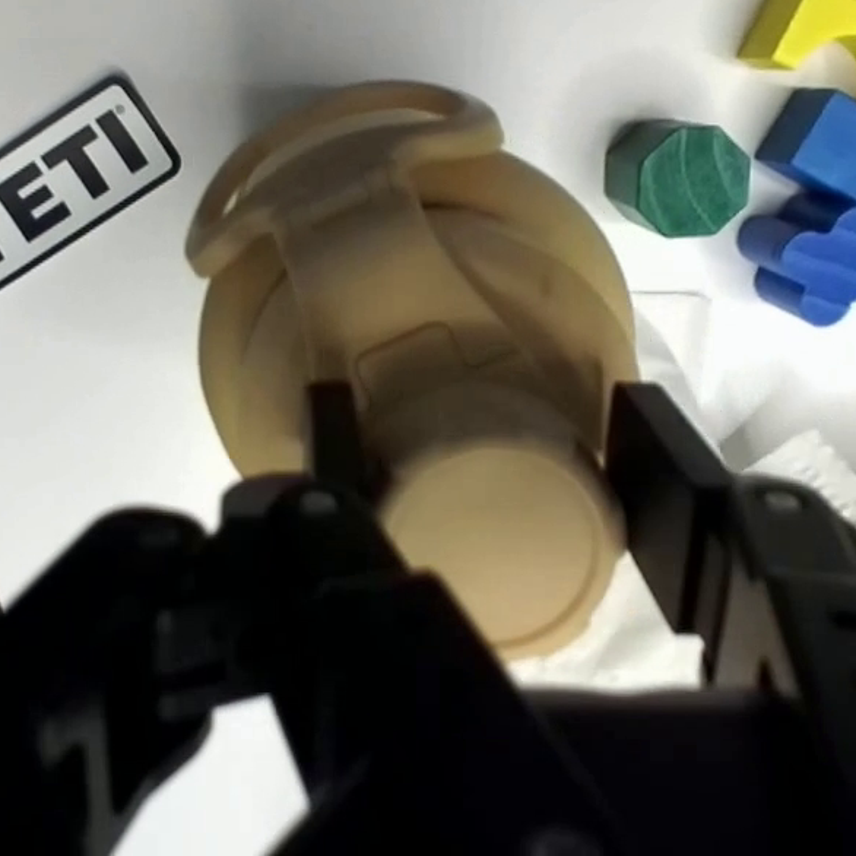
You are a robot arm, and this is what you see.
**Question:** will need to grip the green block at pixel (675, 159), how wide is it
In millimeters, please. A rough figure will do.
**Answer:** approx. 48 millimeters

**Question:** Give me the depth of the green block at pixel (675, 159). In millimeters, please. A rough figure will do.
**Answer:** approx. 364 millimeters

